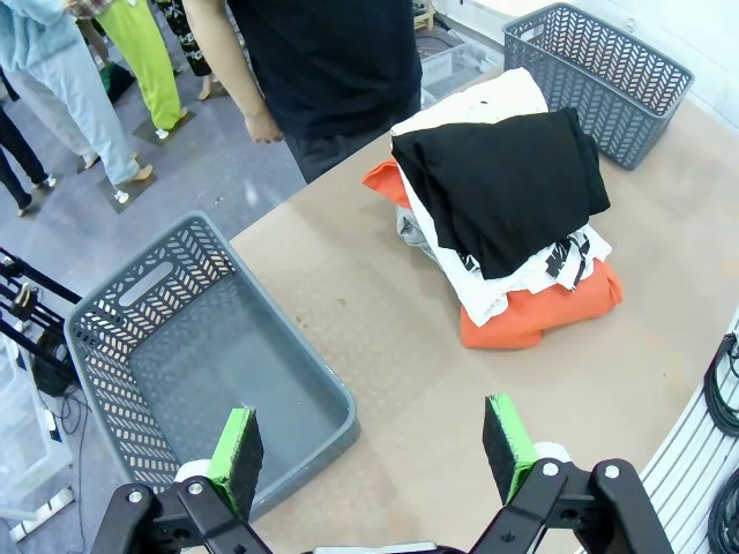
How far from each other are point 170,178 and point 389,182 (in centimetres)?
182.0

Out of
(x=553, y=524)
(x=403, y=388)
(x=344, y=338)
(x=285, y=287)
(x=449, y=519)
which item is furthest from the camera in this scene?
(x=285, y=287)

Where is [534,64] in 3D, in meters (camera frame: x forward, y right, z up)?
(0.567, 0.263, 0.341)

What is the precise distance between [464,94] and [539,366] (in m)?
0.330

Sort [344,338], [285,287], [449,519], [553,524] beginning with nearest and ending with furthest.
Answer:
[553,524], [449,519], [344,338], [285,287]

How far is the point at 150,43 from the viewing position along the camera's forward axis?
1.665m

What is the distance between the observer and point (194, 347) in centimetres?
50.2

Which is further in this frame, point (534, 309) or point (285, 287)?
point (285, 287)

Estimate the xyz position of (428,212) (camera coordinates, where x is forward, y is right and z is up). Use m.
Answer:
(0.414, 0.061, 0.066)

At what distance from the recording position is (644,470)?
0.387 metres

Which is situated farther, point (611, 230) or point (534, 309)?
point (611, 230)

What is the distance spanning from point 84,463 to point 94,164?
177.6cm

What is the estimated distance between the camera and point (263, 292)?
38.7 centimetres

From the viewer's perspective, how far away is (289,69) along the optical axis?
65.2cm

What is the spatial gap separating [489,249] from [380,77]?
0.483 metres

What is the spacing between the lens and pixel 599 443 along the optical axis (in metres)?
0.393

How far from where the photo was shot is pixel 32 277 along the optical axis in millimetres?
1009

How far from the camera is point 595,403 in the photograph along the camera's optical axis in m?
0.415

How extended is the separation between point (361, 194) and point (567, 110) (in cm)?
30.5

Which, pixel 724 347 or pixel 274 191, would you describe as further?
pixel 274 191

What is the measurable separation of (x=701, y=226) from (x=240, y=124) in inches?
83.23

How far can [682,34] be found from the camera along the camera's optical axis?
1166 mm

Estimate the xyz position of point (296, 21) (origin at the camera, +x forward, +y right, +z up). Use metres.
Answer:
(0.564, -0.114, 0.405)
